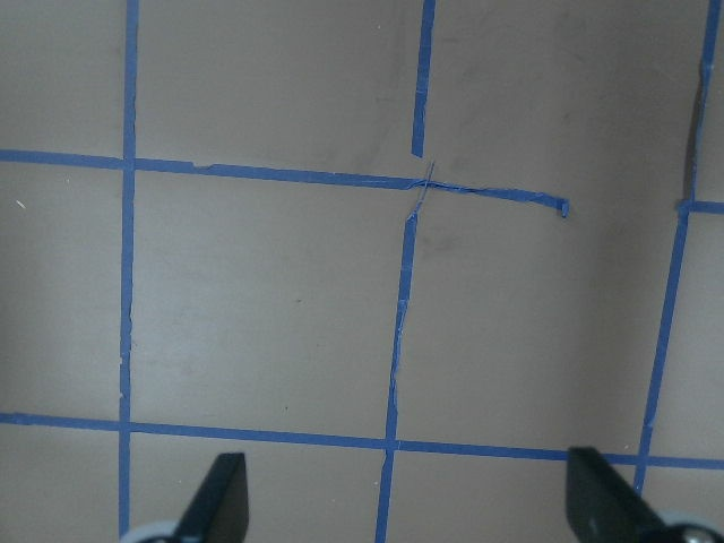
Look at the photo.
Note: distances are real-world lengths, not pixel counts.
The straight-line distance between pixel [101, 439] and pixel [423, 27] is 462 mm.
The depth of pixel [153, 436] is 482 mm.
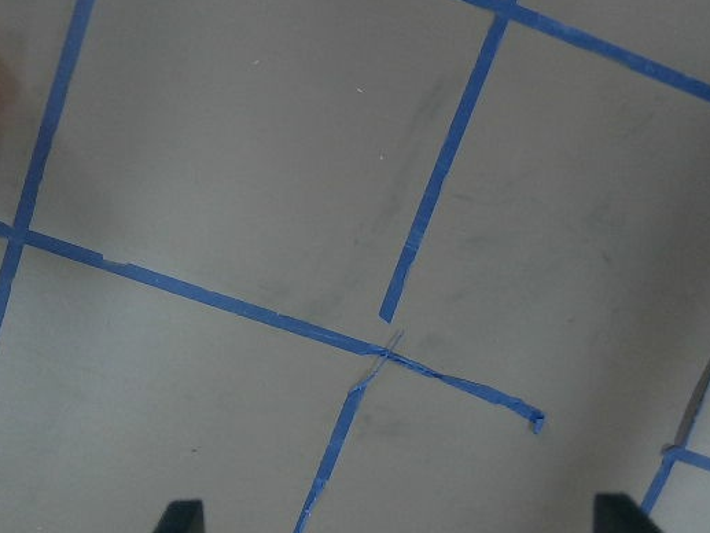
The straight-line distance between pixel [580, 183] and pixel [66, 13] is 340 mm.
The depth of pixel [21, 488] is 438 mm.
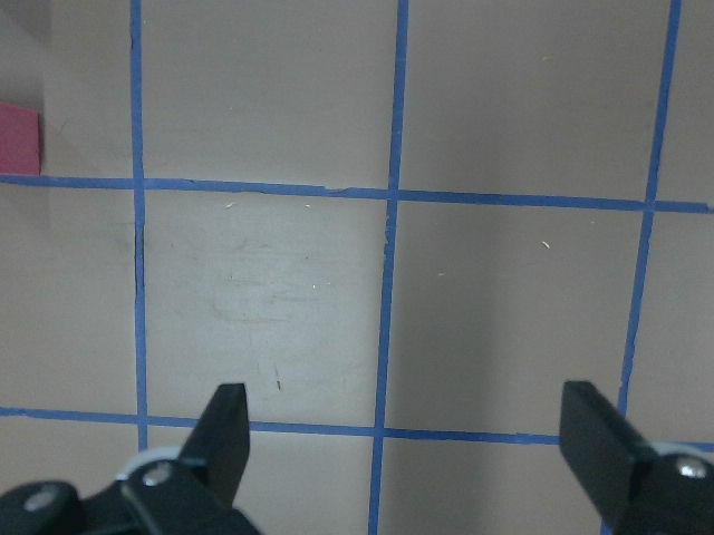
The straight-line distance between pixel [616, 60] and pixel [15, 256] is 595 mm.
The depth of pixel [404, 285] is 504 mm.
